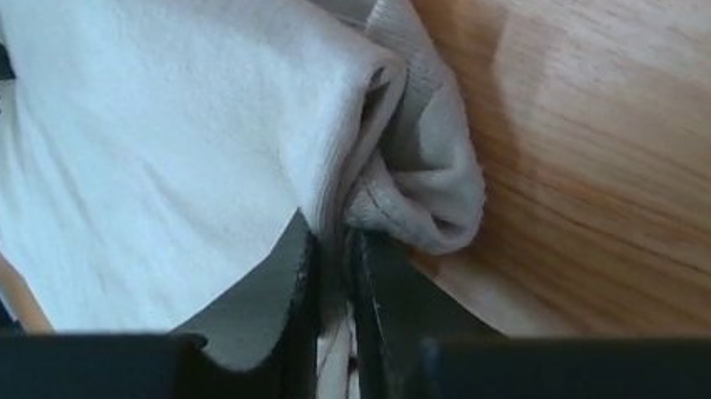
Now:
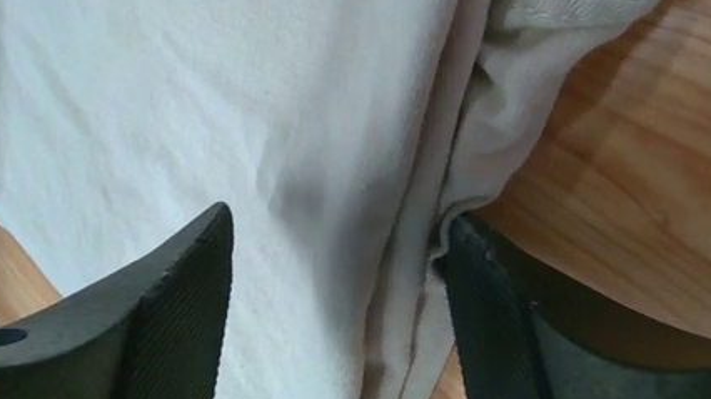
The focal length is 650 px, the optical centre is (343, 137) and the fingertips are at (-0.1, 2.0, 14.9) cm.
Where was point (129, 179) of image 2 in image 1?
[119, 271]
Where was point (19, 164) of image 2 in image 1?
[38, 236]
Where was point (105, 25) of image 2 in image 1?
[100, 147]
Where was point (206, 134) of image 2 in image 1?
[173, 252]
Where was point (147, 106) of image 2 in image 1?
[130, 217]
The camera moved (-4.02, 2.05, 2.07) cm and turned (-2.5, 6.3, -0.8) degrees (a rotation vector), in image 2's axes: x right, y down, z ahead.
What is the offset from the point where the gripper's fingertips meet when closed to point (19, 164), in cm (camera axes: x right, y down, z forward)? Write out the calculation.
Same point in image 1: (38, 236)
Lens distortion: small
With the camera's turn undone = (38, 236) rotated by (2.5, -6.3, 0.8) degrees = (-54, 207)
Disparity in x = -54 - 19 = -73 px
Pixels from centre = -54 - 343 = -397 px
Depth = (focal length × move right - pixels from centre × move ahead) / disparity = (650 × (-4.02) - (-397) × 2.07) / (-73) = (-2613 - (-821.79)) / (-73) = -1791.21 / (-73) = 24.5 cm
Right of the camera = (x - centre x) × depth / focal length = (19 - 343) × 24.5 / 650 = -12.2 cm
Down from the camera = (y - centre y) × depth / focal length = (164 - 137) × 24.5 / 650 = 1.0 cm
From the fingertips = (right, down, depth) - fingertips = (-12.2, 1.0, 24.5) - (-0.1, 2.0, 14.9) = (-12.1, -1.0, 9.6) cm
Between the fingers? no
